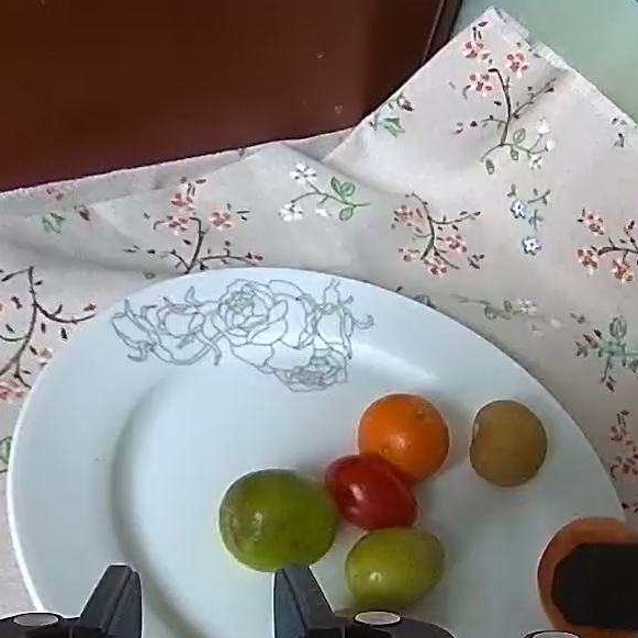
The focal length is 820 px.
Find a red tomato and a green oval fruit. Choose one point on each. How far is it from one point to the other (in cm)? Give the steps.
Red tomato: at (367, 489), depth ≈ 23.8 cm
Green oval fruit: at (276, 518), depth ≈ 21.7 cm
Offset in the image plane ≈ 2.9 cm
Depth offset = 23.8 − 21.7 = 2.1 cm
Straight-line distance = √(offset in the image plane² + depth offset²) = √(2.9² + 2.1²) = 3.6 cm
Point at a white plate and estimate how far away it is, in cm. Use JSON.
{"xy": [209, 379], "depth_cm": 27.9}
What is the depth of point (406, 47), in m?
0.373
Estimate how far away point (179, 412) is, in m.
0.265
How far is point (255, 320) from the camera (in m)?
0.296
